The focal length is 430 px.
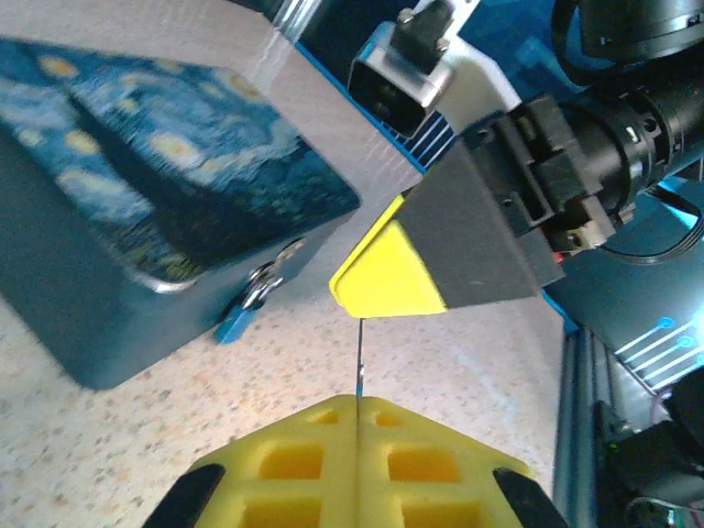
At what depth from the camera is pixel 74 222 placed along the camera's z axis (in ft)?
0.447

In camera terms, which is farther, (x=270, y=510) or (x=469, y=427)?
(x=469, y=427)

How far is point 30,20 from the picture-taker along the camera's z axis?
1.032ft

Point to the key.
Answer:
(360, 358)

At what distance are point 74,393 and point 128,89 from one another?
0.135 meters

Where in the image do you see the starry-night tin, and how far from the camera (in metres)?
[120,187], 0.153 metres

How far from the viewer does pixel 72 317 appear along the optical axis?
15.5 cm

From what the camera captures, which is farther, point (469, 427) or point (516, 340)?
point (516, 340)

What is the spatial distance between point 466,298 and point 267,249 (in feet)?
0.285

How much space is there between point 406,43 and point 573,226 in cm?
10.0

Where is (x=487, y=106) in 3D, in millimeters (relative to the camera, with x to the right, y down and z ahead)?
(58, -68, 183)

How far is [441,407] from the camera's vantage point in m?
0.310

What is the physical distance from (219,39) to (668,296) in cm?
71.5

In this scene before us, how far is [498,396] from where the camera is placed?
1.212ft

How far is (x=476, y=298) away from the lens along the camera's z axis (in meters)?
0.143

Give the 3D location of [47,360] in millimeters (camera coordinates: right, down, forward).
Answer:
(-122, 39, 170)

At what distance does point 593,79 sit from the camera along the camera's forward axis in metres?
0.204

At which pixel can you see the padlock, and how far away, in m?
[244, 306], 0.218 m

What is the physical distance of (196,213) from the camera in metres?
0.169

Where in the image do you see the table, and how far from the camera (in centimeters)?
(131, 441), 17.0 centimeters

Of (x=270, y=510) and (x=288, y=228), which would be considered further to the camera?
(x=288, y=228)
